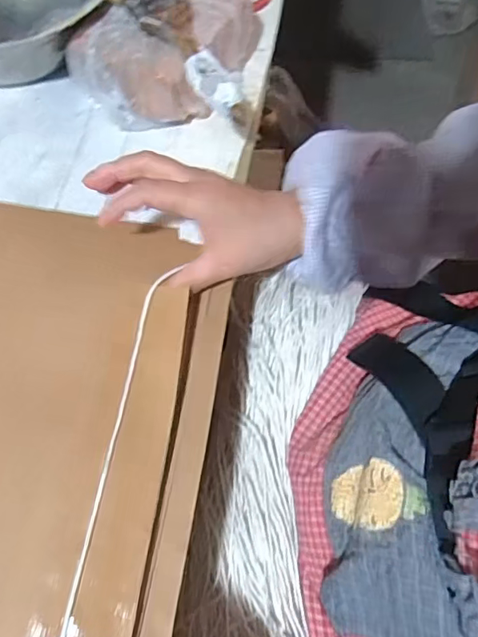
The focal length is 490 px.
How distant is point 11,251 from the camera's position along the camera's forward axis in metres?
0.325

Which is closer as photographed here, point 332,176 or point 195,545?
point 332,176

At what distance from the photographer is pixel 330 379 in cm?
42.0

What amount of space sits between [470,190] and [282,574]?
301mm

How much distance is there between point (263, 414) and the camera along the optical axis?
42.6 cm

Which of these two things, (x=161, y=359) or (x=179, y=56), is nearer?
(x=161, y=359)

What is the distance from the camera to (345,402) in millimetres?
418

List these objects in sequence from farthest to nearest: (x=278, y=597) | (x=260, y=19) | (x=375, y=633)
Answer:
(x=260, y=19) → (x=278, y=597) → (x=375, y=633)

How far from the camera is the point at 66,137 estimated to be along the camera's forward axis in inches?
16.66

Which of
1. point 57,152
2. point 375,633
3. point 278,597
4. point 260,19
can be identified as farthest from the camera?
point 260,19

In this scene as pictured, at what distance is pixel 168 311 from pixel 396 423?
0.540 ft

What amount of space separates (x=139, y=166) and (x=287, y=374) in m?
0.219

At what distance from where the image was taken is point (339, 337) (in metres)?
0.452

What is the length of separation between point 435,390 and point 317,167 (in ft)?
0.536

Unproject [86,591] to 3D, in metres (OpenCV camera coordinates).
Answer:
(-0.088, 0.155, 0.270)

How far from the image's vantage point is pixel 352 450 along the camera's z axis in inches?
13.36

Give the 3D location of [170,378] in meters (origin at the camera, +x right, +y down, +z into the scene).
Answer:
(-0.047, 0.040, 0.321)

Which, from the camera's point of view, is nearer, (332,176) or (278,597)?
(332,176)

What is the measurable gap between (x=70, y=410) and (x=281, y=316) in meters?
0.220

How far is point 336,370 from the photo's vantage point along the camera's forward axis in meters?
0.423

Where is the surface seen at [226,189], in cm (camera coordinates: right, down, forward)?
(-1.1, -8.7, 32.7)

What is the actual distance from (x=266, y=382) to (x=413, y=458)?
0.498 ft

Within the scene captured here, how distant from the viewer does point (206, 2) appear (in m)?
0.422
